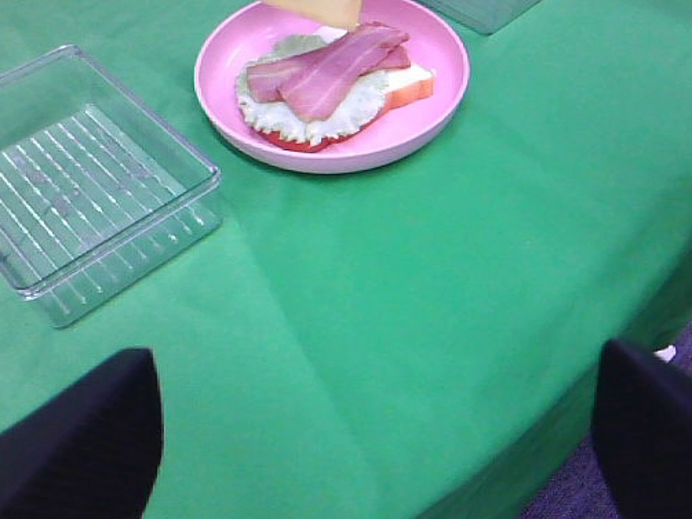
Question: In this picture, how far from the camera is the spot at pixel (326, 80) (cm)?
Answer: 50.0 cm

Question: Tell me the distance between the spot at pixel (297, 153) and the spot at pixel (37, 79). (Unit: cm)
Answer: 20.6 cm

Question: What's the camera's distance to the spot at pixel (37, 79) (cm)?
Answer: 50.7 cm

